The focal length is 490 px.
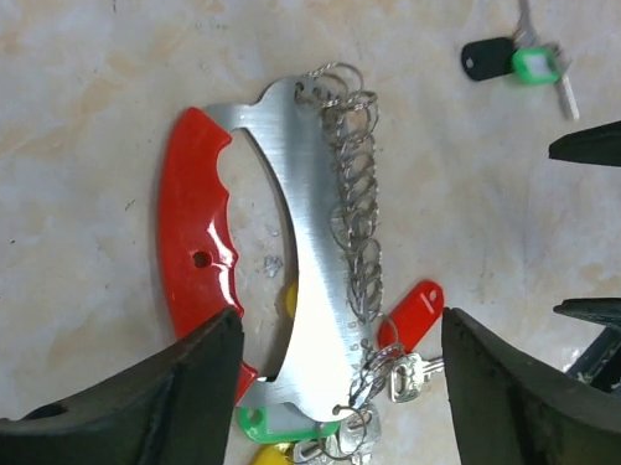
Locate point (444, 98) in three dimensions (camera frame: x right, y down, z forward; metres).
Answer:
(0.073, -0.072, 0.263)

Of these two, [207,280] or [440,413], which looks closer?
[207,280]

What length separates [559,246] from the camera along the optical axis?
0.306 meters

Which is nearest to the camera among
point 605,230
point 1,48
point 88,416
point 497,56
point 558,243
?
point 88,416

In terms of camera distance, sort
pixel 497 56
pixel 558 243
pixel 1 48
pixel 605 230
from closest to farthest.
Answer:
pixel 1 48 → pixel 497 56 → pixel 558 243 → pixel 605 230

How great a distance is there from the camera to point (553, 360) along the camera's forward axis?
11.72 inches

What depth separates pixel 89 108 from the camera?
178 mm

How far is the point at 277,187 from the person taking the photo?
21.1 centimetres

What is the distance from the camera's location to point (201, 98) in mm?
198

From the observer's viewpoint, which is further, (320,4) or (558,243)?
(558,243)

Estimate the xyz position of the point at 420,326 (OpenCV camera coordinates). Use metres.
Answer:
(0.056, 0.048, 0.241)

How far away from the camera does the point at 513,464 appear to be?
0.270 ft

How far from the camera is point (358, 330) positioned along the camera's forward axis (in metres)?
0.221

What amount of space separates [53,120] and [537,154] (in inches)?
10.38

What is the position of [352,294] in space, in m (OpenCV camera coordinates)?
(0.020, 0.029, 0.223)

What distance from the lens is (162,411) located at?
0.085 meters

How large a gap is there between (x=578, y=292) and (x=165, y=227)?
272 mm

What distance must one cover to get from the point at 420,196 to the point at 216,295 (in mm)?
120

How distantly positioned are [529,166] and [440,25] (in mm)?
102

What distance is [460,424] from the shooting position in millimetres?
121

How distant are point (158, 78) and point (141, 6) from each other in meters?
0.027

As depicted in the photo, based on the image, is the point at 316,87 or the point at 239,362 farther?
the point at 316,87

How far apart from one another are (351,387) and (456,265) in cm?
9.2
